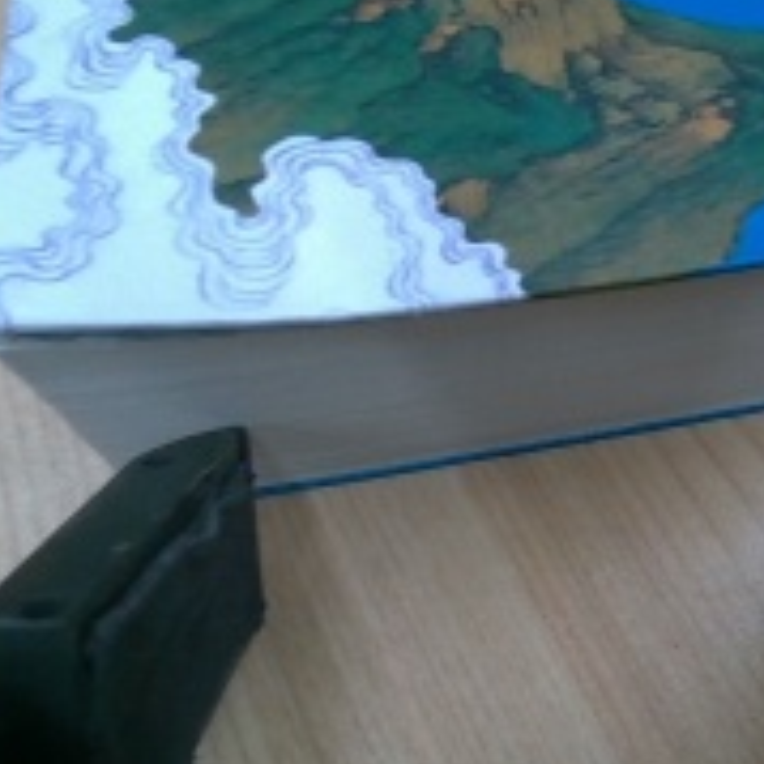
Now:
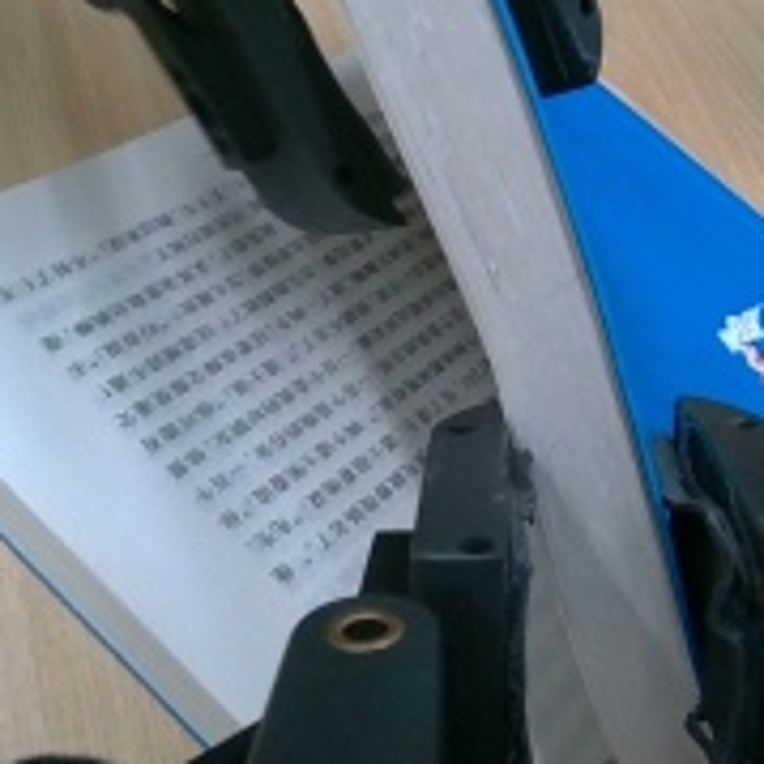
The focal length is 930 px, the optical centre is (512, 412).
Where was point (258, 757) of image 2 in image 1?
on the gripper
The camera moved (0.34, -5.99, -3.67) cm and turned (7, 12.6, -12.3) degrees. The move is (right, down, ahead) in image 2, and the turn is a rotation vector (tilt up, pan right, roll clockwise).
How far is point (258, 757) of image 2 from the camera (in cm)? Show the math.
Match in image 1: it moves with the camera, so can't triangulate
Depth by eye: about 5.7 cm
